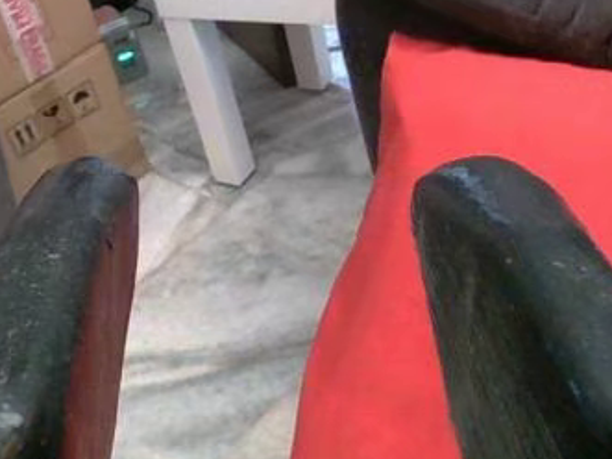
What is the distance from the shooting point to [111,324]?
8.0cm

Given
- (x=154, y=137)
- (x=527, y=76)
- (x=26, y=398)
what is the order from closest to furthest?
1. (x=26, y=398)
2. (x=527, y=76)
3. (x=154, y=137)

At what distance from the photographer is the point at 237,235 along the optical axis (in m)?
1.04

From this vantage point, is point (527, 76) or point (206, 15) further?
point (206, 15)

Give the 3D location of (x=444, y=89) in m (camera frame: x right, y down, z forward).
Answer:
(0.078, -0.080, 0.431)

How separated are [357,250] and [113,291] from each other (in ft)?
1.29

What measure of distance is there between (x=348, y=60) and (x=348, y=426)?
27.5cm

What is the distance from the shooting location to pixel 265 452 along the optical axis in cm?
79.5

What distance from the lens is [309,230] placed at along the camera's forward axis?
1.02m

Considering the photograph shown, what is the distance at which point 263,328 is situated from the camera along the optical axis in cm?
91.2

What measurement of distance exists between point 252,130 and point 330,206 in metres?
0.25

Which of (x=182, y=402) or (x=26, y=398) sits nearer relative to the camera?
(x=26, y=398)

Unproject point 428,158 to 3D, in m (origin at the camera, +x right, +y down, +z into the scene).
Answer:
(0.067, -0.041, 0.426)

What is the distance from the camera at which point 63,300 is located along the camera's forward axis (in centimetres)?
6.4

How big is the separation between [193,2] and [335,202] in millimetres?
337

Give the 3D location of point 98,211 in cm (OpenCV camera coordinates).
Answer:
(-2.3, -0.2, 8.1)

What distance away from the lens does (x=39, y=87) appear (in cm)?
100.4

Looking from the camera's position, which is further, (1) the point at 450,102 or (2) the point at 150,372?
(2) the point at 150,372

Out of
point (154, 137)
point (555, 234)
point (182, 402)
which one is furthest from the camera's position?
point (154, 137)

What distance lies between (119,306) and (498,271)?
0.137ft

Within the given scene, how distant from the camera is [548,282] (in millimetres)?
74

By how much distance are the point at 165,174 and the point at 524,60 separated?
0.83 m

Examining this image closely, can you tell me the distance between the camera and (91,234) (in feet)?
0.24
